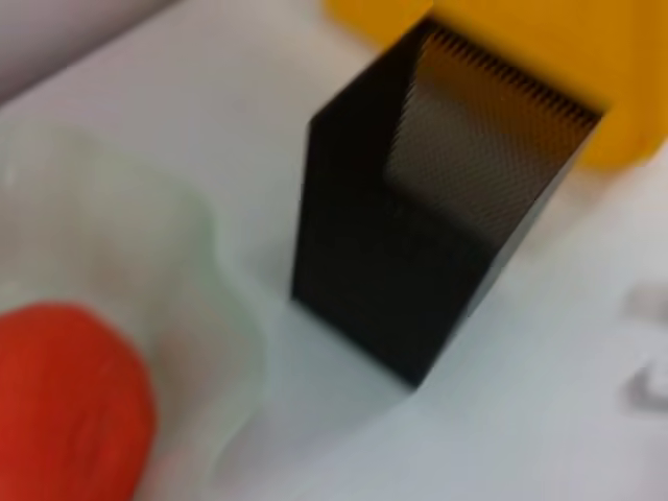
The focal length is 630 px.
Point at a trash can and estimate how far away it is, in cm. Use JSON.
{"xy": [585, 53], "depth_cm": 29.3}
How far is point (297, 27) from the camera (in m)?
0.375
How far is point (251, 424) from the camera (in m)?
0.253
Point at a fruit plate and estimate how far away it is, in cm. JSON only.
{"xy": [198, 261], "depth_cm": 25.9}
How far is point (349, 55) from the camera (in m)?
0.366
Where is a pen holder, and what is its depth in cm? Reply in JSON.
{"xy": [418, 240], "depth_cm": 20.7}
